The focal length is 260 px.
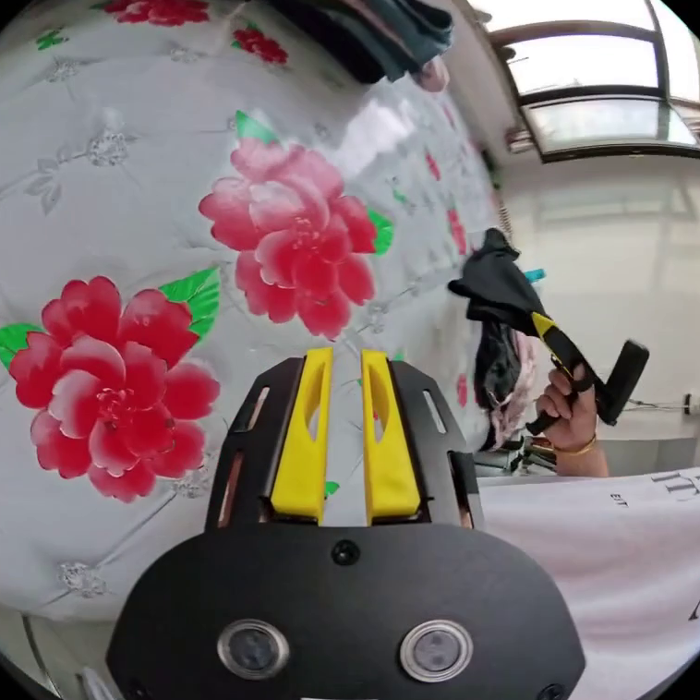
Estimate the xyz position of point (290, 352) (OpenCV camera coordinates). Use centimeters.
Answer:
(-5.4, 0.2, 23.5)

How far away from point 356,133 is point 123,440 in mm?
489

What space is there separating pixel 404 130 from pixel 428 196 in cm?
17.8

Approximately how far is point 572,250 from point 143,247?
2.415m

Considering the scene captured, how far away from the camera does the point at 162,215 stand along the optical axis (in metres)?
0.148

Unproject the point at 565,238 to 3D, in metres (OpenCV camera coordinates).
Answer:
(1.706, -0.882, 1.524)

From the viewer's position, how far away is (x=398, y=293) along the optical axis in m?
0.384

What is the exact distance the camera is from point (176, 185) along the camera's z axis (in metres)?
0.153

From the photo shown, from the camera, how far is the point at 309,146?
0.856 feet

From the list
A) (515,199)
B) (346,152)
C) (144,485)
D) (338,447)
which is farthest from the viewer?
(515,199)

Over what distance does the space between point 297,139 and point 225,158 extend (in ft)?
0.363

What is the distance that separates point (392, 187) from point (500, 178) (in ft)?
7.703

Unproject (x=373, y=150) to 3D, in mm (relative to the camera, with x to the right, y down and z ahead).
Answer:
(40, -340, 370)

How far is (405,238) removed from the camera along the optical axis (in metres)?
0.419

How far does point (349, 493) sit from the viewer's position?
0.277 metres

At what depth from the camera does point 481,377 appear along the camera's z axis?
786 mm

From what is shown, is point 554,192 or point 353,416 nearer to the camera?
point 353,416

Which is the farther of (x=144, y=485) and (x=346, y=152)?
(x=346, y=152)

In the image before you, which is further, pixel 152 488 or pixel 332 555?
pixel 152 488

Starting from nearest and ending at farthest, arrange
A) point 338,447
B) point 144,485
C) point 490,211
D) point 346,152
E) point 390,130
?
point 144,485 → point 338,447 → point 346,152 → point 390,130 → point 490,211

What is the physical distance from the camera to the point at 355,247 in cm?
31.1

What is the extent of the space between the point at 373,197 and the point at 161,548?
18.68 inches

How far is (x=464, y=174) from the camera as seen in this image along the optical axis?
915 millimetres
